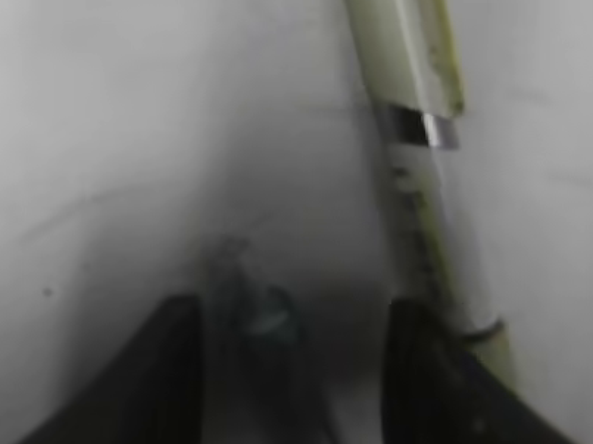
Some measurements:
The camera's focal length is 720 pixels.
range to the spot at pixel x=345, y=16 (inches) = 4.5
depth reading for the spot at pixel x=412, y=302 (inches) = 4.7
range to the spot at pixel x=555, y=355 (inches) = 5.5
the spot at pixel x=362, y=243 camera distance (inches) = 5.0
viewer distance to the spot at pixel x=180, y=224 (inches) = 4.7
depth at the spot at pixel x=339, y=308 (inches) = 5.1
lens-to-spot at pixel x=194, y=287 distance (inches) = 4.9
